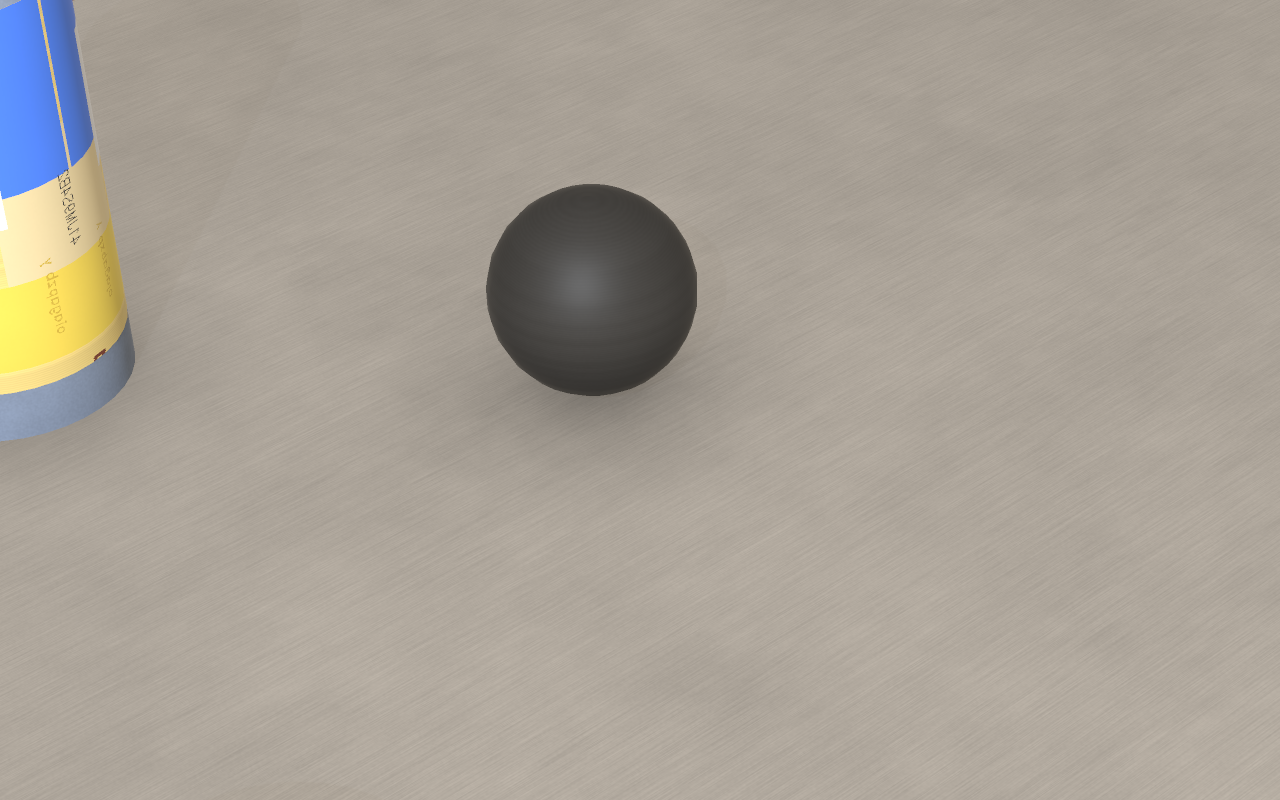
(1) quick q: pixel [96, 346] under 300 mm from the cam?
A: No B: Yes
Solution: A: No
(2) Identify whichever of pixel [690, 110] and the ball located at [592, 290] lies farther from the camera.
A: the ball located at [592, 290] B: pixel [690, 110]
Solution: B: pixel [690, 110]
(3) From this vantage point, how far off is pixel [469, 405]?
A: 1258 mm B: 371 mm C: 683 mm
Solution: C: 683 mm
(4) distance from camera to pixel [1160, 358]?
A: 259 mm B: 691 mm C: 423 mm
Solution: B: 691 mm
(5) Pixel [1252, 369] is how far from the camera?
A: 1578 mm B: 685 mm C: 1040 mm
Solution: B: 685 mm
